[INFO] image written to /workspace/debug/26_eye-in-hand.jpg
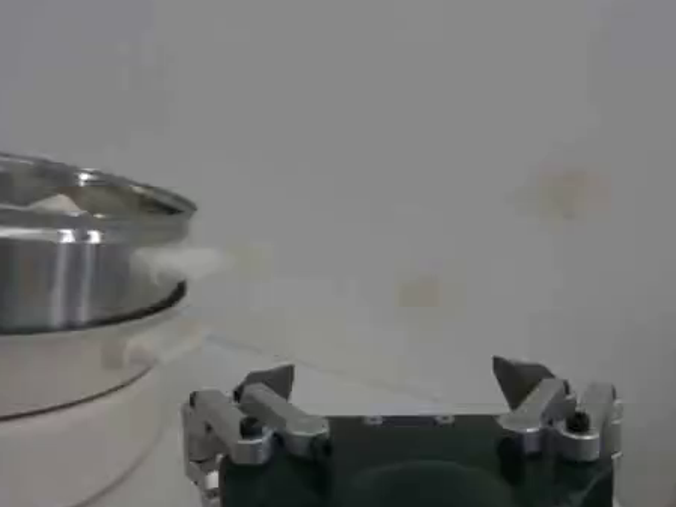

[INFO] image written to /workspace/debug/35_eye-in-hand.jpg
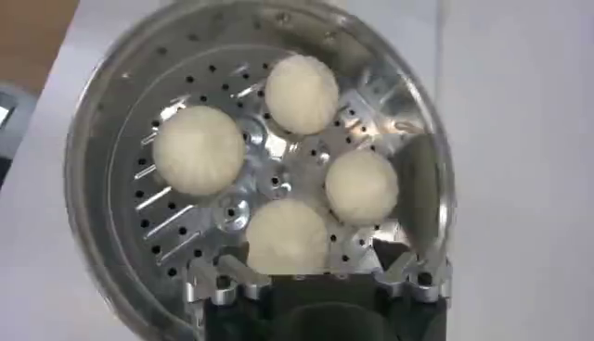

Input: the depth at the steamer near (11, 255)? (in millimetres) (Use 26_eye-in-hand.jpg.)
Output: The distance from the camera to the steamer near (11, 255) comes out to 290 mm.
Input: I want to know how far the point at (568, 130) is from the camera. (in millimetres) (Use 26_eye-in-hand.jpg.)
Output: The z-distance from the camera to the point at (568, 130) is 585 mm.
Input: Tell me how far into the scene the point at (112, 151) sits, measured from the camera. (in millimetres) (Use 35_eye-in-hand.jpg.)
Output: The camera is separated from the point at (112, 151) by 239 mm.
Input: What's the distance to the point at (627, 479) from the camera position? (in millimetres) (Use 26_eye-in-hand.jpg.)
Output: Looking through the camera, the point at (627, 479) is about 645 mm away.
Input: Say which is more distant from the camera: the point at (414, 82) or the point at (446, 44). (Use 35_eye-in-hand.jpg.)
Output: Between the point at (414, 82) and the point at (446, 44), the one lying at greater depth is the point at (446, 44).
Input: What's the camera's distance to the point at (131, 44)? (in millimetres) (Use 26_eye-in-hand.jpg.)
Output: The point at (131, 44) lies at roughly 700 mm from the camera.
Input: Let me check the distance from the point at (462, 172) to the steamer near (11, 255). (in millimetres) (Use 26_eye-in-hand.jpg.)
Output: Measured point to point, the point at (462, 172) and the steamer near (11, 255) are 486 mm apart.
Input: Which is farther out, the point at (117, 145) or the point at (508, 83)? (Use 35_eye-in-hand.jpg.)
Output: Of the point at (117, 145) and the point at (508, 83), the camera is farther from the point at (508, 83).
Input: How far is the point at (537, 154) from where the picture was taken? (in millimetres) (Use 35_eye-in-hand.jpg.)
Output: The point at (537, 154) appears at a camera distance of 397 mm.
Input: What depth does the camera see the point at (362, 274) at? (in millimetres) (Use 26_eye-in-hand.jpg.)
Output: Judging by eye, the point at (362, 274) is 663 mm from the camera.
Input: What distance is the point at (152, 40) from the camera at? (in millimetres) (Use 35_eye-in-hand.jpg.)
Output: The point at (152, 40) lies at roughly 220 mm from the camera.
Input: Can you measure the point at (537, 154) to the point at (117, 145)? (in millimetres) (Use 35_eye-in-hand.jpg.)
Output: Taking depth into account, the point at (537, 154) and the point at (117, 145) are 489 mm apart.
